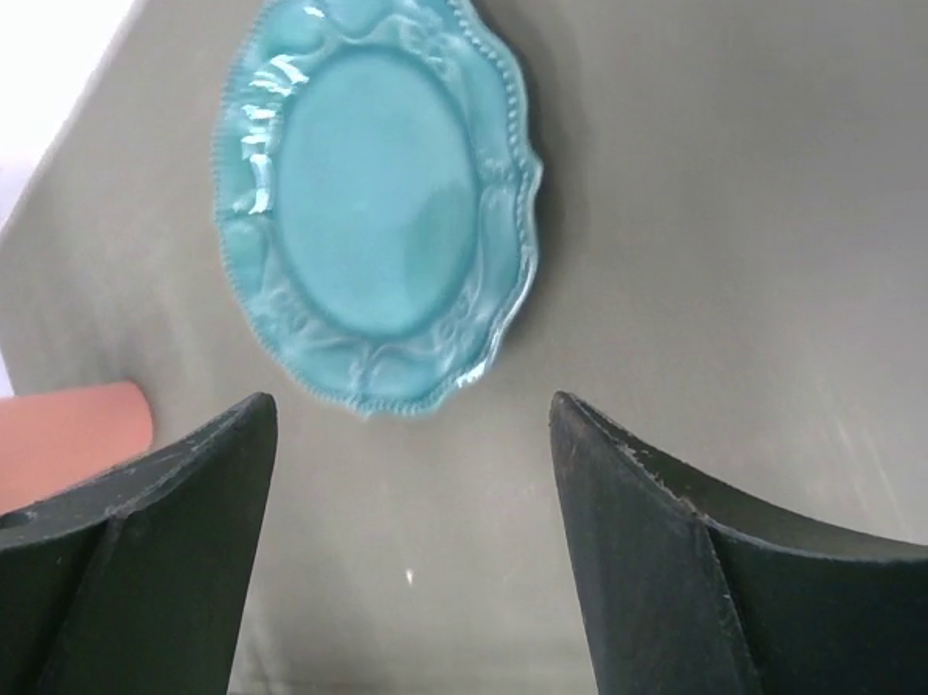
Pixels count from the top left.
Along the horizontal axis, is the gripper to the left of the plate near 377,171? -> No.
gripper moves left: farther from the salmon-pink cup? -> No.
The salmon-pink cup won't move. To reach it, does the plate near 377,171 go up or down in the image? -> Down.
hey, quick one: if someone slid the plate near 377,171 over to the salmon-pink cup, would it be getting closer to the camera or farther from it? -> Farther.
